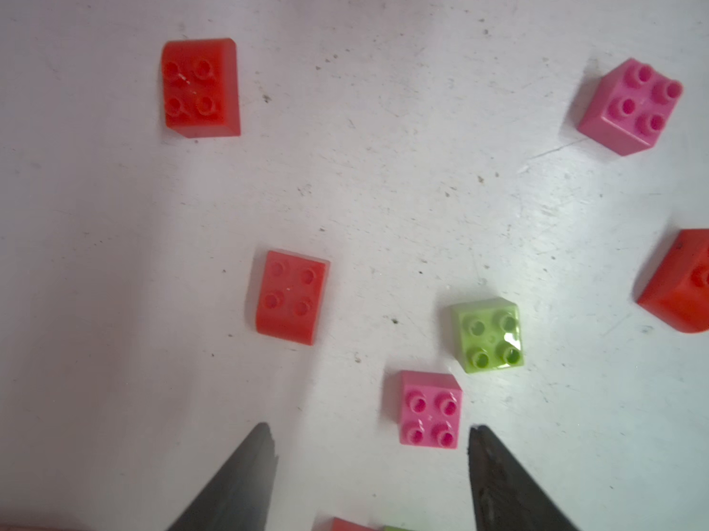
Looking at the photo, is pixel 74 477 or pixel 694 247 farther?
pixel 74 477

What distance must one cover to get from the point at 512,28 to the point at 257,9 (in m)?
0.14

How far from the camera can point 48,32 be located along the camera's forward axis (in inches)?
7.28

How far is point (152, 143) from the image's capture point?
187 millimetres

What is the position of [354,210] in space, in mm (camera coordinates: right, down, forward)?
(0, -30, 183)

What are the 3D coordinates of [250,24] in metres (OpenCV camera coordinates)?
(-0.057, -0.125, 0.178)

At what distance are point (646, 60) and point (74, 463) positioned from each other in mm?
399

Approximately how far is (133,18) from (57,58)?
49mm

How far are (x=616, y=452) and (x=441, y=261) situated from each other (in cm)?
15.2

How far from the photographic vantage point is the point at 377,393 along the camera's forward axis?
0.19 metres

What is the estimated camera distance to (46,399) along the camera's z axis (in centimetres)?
20.2

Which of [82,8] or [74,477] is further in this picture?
[74,477]

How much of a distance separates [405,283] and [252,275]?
0.09m

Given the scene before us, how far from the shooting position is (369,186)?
0.597 feet

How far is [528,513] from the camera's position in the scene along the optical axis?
62 mm

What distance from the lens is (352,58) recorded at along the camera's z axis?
17.7 centimetres

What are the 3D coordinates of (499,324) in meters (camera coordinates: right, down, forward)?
(0.075, 0.028, 0.162)

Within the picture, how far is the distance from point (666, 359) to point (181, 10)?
334 millimetres

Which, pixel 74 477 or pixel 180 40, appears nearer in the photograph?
pixel 180 40

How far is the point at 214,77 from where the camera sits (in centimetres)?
16.1

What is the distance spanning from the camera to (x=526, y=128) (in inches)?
6.89
